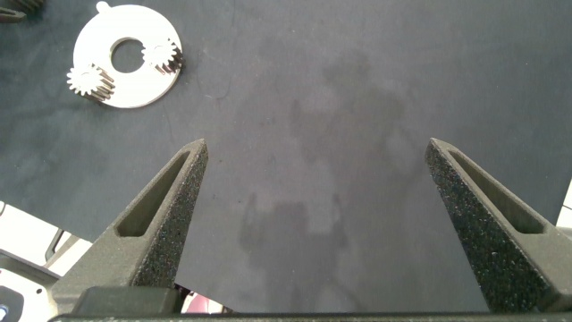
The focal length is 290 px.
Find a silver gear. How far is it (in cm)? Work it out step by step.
Position in the image: (90, 81)
Opposite edges: (83, 95), (99, 67)
Apparent size = sqrt((99 - 83)^2 + (95 - 67)^2) = 32 px
Real size: about 3.9 cm
Distance from the camera = focal length * real size / apparent size = 290 * 3.9 / 32 = 35.3 cm
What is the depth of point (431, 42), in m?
0.388
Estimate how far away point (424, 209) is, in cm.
36.5
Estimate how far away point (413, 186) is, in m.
0.368
